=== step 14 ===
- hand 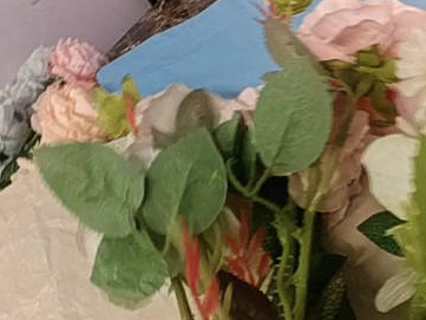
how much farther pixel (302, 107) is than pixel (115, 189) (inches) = 0.9
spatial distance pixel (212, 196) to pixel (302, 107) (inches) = 2.0
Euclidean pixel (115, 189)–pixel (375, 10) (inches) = 5.2
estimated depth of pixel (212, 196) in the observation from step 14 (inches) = 4.8
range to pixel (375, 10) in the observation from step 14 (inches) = 6.3
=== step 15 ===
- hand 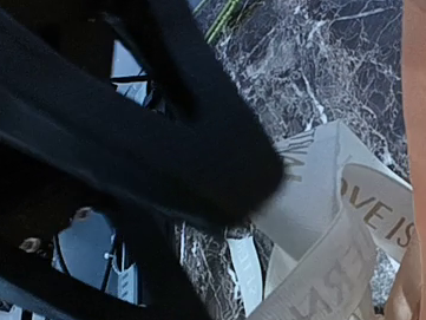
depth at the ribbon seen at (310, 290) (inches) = 3.6
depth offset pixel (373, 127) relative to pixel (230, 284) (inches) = -2.4
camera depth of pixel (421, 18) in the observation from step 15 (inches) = 3.0
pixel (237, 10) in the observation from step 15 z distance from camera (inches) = 16.7
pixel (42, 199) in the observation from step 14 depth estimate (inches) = 10.1
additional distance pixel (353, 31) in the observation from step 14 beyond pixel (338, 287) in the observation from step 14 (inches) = 0.8
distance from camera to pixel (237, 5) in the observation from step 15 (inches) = 16.9
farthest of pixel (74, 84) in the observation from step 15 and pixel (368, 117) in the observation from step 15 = pixel (368, 117) in the observation from step 15
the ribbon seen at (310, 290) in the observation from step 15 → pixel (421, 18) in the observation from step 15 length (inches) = 2.7
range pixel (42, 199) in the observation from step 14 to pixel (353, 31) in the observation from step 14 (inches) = 8.5
